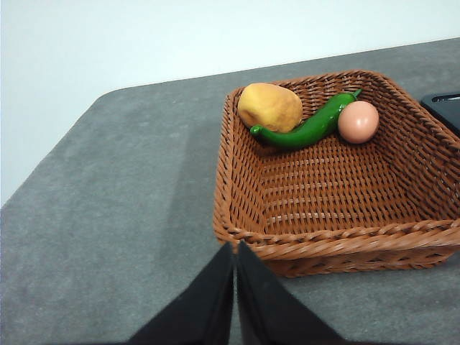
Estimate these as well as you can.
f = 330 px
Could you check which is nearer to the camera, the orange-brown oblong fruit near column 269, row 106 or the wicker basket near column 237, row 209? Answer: The wicker basket.
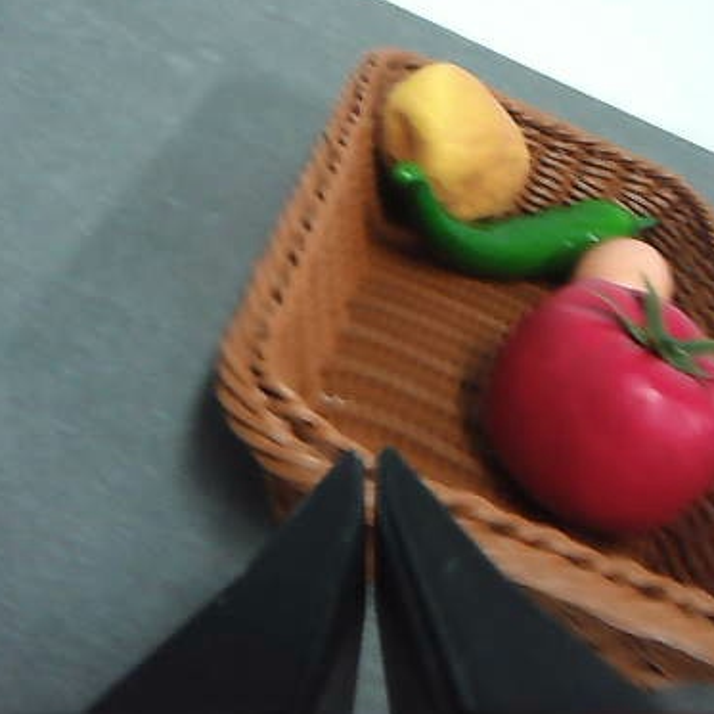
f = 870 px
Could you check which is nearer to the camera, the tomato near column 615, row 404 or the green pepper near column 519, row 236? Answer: The tomato.
